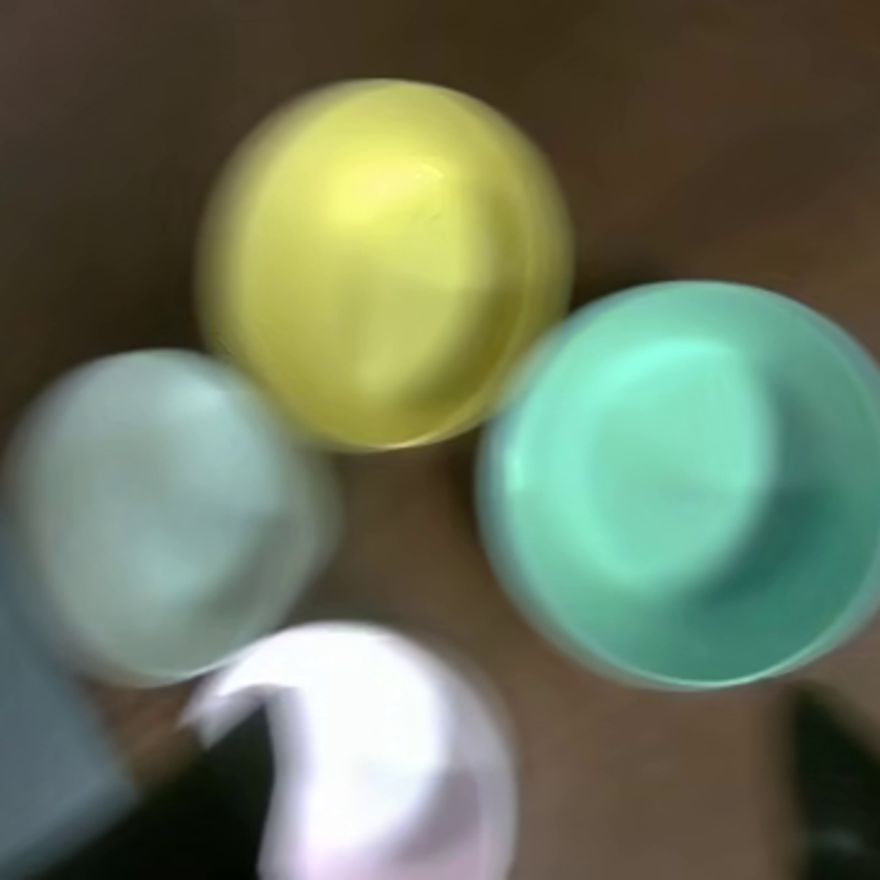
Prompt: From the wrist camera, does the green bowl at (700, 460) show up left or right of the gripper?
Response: Right

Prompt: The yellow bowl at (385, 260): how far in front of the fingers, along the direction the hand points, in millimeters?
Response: 228 mm

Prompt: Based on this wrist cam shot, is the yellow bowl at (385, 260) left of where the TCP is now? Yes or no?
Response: Yes

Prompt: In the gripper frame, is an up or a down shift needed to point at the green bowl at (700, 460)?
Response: Down

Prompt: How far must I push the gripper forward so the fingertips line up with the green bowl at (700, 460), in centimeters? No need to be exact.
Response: 17 cm

